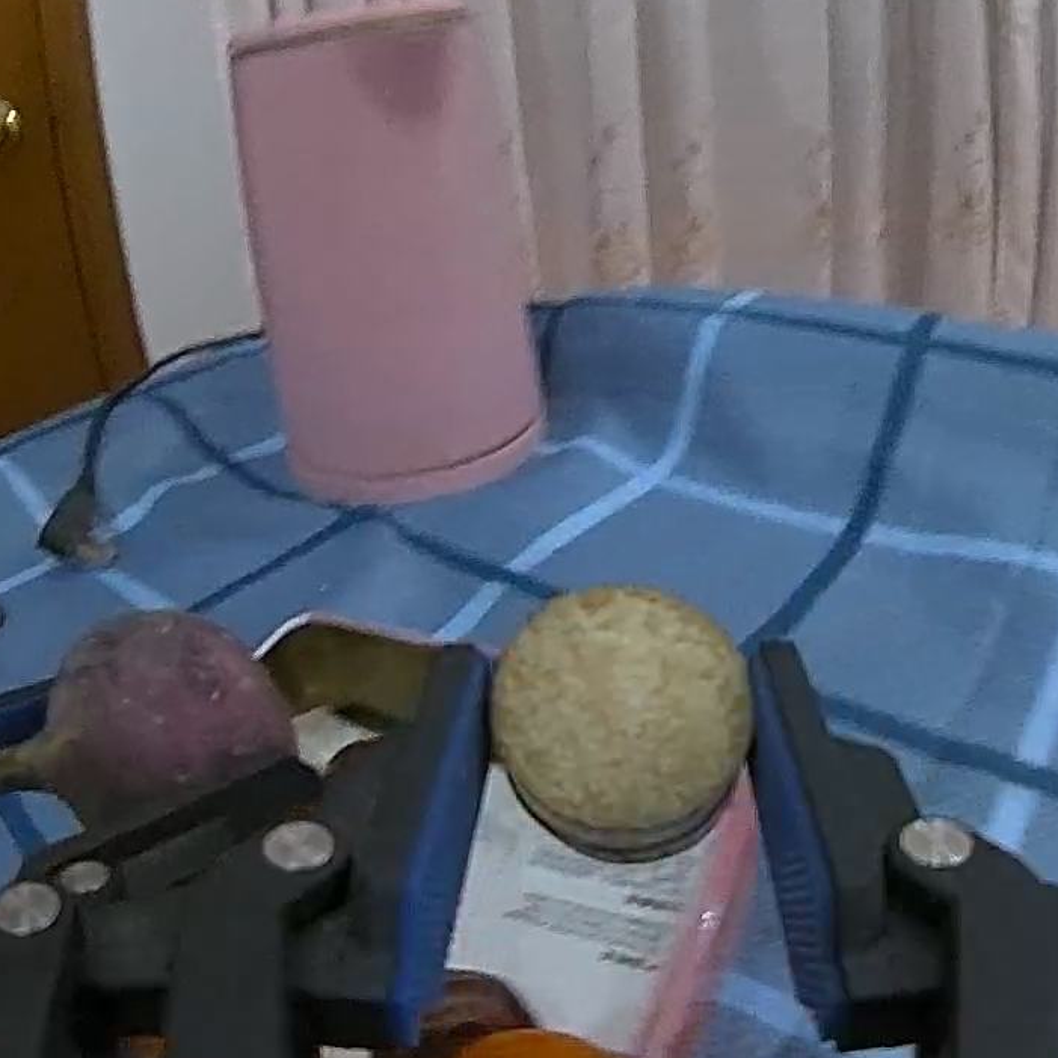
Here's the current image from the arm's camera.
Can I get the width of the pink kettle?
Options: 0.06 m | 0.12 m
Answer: 0.12 m
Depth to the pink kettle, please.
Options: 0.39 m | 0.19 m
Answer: 0.39 m
